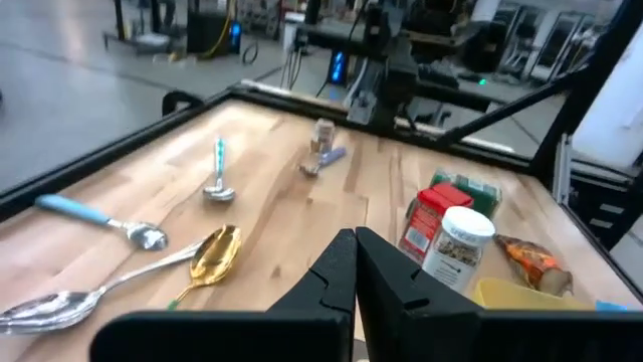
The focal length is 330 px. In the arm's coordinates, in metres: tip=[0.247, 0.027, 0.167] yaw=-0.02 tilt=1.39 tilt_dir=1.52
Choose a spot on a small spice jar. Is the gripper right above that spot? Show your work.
Small spice jar: at (467, 230)
Spot straight below the gripper: below the image
Offset right in the image: about 0.130 m
Offset up in the image: about 0.138 m
Image right, in the arm's axes = (cos(yaw), sin(yaw)) = (cos(-0.02), sin(-0.02)) = (1.000, -0.020)
Image up, in the arm's axes = (-sin(yaw), cos(yaw)) = (0.020, 1.000)
Move = offset right * image right + offset up * image up = 0.130 * (1.000, -0.020) + 0.138 * (0.020, 1.000) = (0.133, 0.135) m
New position = tip + move = (0.247, 0.027) + (0.133, 0.135) = (0.380, 0.162) m
Distance to move = sqrt(0.133^2 + 0.135^2) = 0.190 m
Lined up (within 0.02 m)? 0.190 >= 0.02, so no
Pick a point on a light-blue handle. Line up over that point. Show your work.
Light-blue handle: at (54, 202)
Spot straight below the gripper: below the image
Offset right in the image: about -0.277 m
Offset up in the image: about 0.205 m
Image right, in the arm's axes = (cos(yaw), sin(yaw)) = (cos(-0.02), sin(-0.02)) = (1.000, -0.020)
Image up, in the arm's axes = (-sin(yaw), cos(yaw)) = (0.020, 1.000)
Move = offset right * image right + offset up * image up = -0.277 * (1.000, -0.020) + 0.205 * (0.020, 1.000) = (-0.273, 0.211) m
New position = tip + move = (0.247, 0.027) + (-0.273, 0.211) = (-0.026, 0.238) m
Distance to move = sqrt((-0.273)^2 + 0.211^2) = 0.345 m
Already lined up (within 0.02 m)? 0.345 >= 0.02, so no
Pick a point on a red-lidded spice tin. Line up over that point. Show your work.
Red-lidded spice tin: at (443, 196)
Spot straight below the gripper: below the image
Offset right in the image: about 0.150 m
Offset up in the image: about 0.236 m
Image right, in the arm's axes = (cos(yaw), sin(yaw)) = (cos(-0.02), sin(-0.02)) = (1.000, -0.020)
Image up, in the arm's axes = (-sin(yaw), cos(yaw)) = (0.020, 1.000)
Move = offset right * image right + offset up * image up = 0.150 * (1.000, -0.020) + 0.236 * (0.020, 1.000) = (0.155, 0.233) m
New position = tip + move = (0.247, 0.027) + (0.155, 0.233) = (0.402, 0.260) m
Distance to move = sqrt(0.155^2 + 0.233^2) = 0.280 m
Already lined up (within 0.02 m)? 0.280 >= 0.02, so no
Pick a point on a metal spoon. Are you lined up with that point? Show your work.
Metal spoon: at (144, 234)
Spot straight below the gripper: below the image
Offset right in the image: about -0.173 m
Offset up in the image: about 0.184 m
Image right, in the arm's axes = (cos(yaw), sin(yaw)) = (cos(-0.02), sin(-0.02)) = (1.000, -0.020)
Image up, in the arm's axes = (-sin(yaw), cos(yaw)) = (0.020, 1.000)
Move = offset right * image right + offset up * image up = -0.173 * (1.000, -0.020) + 0.184 * (0.020, 1.000) = (-0.169, 0.187) m
New position = tip + move = (0.247, 0.027) + (-0.169, 0.187) = (0.078, 0.214) m
Distance to move = sqrt((-0.169)^2 + 0.187^2) = 0.252 m
Lined up (within 0.02 m)? 0.252 >= 0.02, so no
